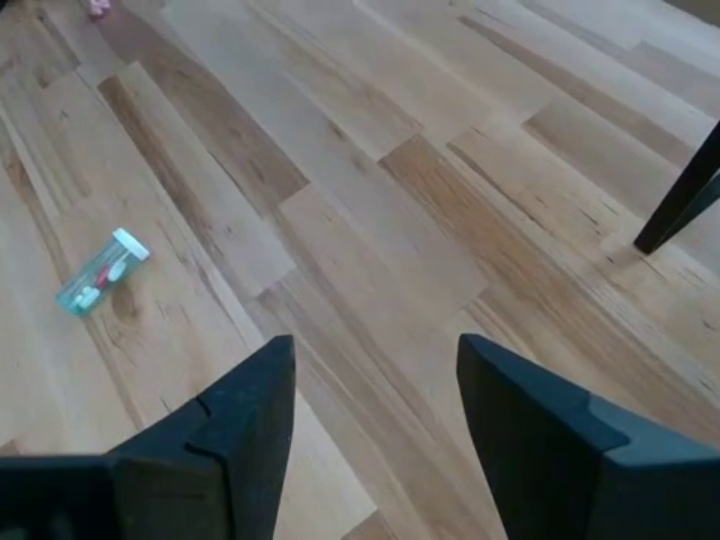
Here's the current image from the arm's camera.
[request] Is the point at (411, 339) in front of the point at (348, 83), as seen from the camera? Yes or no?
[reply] Yes
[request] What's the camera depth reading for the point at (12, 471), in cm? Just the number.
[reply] 3.3
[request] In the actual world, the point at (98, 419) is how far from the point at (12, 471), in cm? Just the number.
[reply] 30.0
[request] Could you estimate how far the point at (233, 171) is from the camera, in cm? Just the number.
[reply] 35.9
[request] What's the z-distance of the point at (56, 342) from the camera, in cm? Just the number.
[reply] 31.8
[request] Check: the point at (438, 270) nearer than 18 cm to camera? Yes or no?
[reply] No
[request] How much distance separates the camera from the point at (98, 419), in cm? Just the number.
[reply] 29.0
